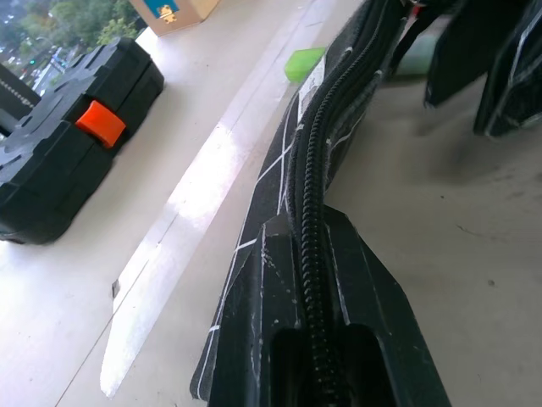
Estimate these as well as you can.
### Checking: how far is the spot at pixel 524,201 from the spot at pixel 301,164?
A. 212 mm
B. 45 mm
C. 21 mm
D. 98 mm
D. 98 mm

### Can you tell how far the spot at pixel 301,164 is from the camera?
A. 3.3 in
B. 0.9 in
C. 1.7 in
A. 3.3 in

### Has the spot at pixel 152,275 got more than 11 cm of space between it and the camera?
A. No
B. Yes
B. Yes

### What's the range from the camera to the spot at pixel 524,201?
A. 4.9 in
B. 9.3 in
A. 4.9 in

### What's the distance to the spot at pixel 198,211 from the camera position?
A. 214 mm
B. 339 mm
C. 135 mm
A. 214 mm

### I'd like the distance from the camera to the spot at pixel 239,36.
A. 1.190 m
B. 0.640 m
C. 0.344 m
C. 0.344 m

